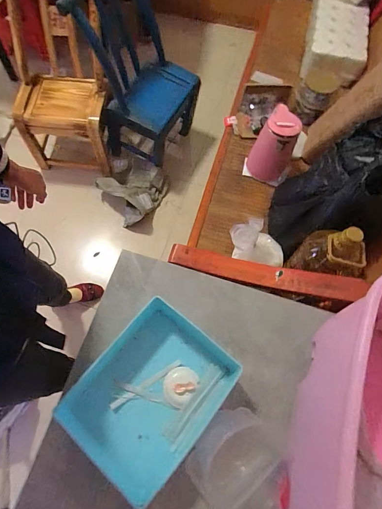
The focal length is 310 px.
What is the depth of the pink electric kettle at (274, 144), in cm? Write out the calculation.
Endpoints: (292, 112), (256, 180)
True size ≈ 28.7 cm
Size in the image = √((292 − 256)² + (180 − 112)²) = 77 px
Depth = focal length × true size ÷ size in the image = 310 × 28.7 ÷ 77 = 115.5 cm
